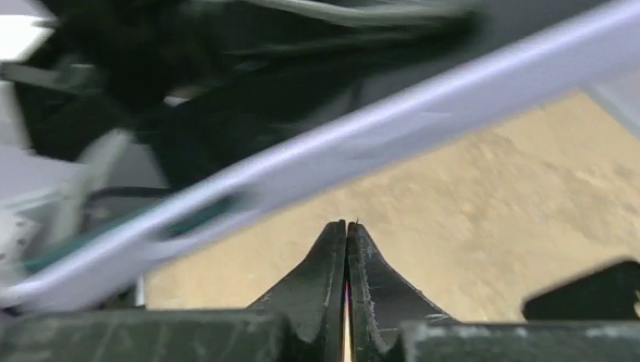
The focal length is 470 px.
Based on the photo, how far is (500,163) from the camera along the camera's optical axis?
652 mm

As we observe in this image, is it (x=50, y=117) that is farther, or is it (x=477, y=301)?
(x=477, y=301)

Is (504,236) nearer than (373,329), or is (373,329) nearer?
(373,329)

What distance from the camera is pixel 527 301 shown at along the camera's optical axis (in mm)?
504

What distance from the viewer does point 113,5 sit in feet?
0.689

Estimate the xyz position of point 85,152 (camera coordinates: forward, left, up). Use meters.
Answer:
(0.267, 0.128, 0.016)

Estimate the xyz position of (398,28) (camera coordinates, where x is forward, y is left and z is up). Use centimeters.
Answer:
(10.7, -1.8, 3.5)

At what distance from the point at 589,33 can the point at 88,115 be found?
0.237m

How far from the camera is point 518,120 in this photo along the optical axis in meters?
0.710

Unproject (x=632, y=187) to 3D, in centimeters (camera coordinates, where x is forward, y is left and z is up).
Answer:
(58.9, -41.0, -0.9)

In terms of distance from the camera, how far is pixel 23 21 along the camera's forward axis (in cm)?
26.9

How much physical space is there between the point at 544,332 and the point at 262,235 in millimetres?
605

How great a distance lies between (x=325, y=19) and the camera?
11.8 centimetres

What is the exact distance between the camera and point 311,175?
9.0cm

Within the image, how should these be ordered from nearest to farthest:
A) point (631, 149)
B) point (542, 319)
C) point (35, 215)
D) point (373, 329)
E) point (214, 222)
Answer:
point (373, 329)
point (214, 222)
point (542, 319)
point (631, 149)
point (35, 215)

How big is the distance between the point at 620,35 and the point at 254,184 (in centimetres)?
7.0

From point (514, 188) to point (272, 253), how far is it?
0.331 metres

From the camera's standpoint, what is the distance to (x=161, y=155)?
12.4 cm

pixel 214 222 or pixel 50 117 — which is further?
pixel 50 117

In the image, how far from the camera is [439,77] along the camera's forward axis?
0.088 m

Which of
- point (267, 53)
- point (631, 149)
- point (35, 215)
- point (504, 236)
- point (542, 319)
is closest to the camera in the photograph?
point (267, 53)

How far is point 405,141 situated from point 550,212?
0.569 metres

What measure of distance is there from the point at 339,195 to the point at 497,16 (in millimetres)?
564
